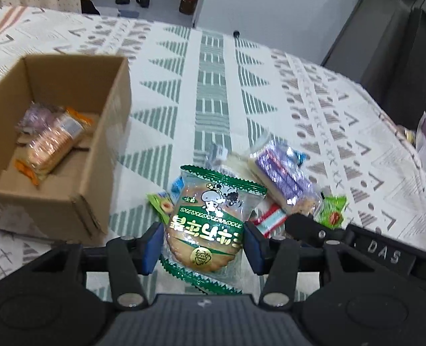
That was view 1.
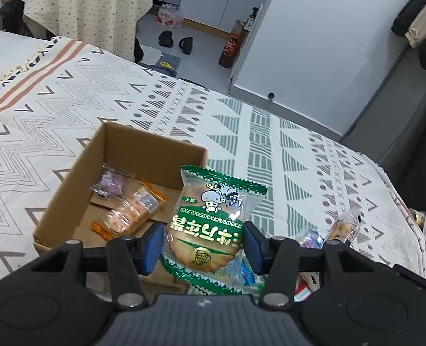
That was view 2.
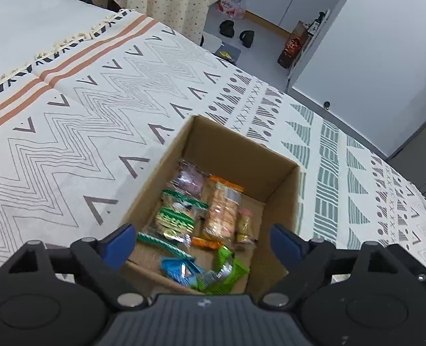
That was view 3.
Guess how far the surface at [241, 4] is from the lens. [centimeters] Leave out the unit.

199.0

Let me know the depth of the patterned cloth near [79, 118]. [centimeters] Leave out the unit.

35.0

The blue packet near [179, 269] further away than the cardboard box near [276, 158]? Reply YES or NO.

NO

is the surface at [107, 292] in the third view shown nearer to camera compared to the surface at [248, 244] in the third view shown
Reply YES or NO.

YES

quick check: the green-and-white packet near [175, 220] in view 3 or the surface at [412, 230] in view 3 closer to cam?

green-and-white packet near [175, 220] in view 3

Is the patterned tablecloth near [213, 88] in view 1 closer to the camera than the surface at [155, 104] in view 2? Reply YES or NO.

YES

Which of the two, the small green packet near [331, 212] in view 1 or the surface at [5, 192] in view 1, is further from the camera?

small green packet near [331, 212] in view 1

